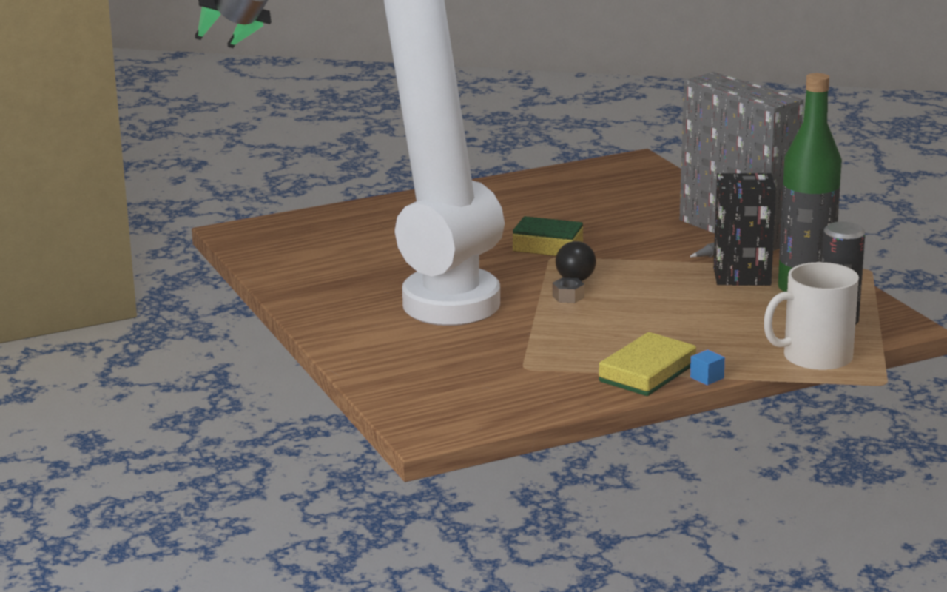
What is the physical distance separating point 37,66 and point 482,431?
2205 mm

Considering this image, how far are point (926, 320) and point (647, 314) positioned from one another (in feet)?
1.21

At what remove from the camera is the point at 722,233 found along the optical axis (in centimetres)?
269.5

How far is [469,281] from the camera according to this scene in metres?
2.63

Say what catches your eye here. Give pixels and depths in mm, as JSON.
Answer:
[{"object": "sponge", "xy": [544, 234], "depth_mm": 2821}]

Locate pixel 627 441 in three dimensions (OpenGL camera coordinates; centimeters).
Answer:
(30.8, -29.2, -395.7)

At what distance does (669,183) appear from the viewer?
3096mm

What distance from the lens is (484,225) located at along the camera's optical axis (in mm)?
2607

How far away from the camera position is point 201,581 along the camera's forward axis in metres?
3.50

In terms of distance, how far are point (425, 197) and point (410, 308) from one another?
15.6 cm

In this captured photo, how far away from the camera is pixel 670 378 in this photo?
8.045 feet

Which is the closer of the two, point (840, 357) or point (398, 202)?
point (840, 357)

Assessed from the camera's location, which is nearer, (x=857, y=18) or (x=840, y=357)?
(x=840, y=357)

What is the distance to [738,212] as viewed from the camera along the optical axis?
2.68 m

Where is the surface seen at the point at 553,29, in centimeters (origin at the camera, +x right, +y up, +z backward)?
(24.9, 83.5, -617.7)

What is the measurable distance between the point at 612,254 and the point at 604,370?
0.42m

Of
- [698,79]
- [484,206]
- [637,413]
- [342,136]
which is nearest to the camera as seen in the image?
[637,413]

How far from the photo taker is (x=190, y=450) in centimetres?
394.8
